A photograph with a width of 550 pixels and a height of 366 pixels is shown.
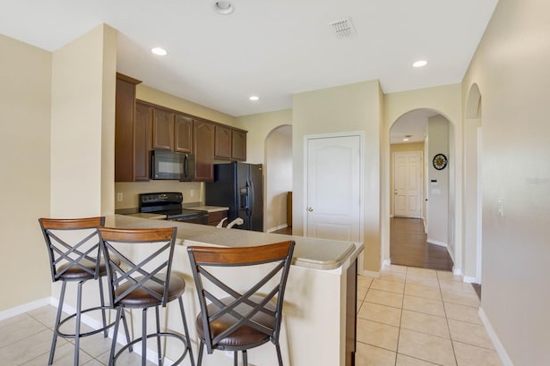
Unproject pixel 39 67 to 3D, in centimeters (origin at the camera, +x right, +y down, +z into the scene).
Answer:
(-243, -119, 258)

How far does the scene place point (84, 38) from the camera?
7.71ft

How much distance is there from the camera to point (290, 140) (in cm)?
757

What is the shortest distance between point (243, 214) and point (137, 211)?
171 cm

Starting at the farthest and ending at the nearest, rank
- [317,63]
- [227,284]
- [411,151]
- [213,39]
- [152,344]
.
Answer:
[411,151], [317,63], [213,39], [152,344], [227,284]

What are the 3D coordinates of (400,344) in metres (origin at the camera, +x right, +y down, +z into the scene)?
(1.02, 1.31, 2.08)

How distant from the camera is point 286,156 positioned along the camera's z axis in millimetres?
7464

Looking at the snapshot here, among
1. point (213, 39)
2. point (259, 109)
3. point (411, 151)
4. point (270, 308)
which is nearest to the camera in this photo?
point (270, 308)

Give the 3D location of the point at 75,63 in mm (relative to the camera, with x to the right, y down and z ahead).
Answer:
(-1933, -1164, 2428)

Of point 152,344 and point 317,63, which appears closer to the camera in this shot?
point 152,344

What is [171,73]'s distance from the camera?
3.30m

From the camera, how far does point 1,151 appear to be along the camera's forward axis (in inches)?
91.6

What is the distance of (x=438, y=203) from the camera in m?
5.35

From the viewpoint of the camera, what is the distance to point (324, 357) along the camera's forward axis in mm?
1281

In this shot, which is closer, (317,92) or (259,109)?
(317,92)

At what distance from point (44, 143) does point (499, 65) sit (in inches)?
166

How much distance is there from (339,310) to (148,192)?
3504 mm

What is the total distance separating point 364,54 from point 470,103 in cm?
153

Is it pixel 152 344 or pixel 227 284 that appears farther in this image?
pixel 152 344

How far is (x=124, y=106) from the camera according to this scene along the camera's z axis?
2.88 meters

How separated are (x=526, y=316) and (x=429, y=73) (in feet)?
9.34

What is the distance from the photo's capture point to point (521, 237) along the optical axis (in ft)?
5.18

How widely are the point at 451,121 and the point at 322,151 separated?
1841 millimetres
